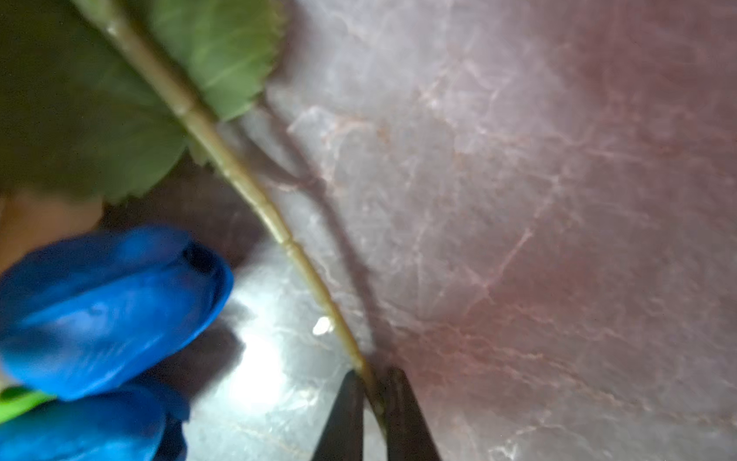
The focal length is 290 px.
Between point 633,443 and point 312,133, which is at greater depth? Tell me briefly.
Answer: Point 633,443 is farther.
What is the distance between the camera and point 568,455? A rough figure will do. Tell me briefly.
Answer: The camera is 109 mm from point 568,455.
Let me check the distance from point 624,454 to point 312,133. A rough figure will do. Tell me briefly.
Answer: Approximately 154 mm.
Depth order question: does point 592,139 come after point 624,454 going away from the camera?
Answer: No
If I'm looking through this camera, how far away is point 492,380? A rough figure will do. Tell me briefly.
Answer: Close to 102 mm.
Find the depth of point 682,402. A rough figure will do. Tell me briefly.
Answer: It's 107 mm away.
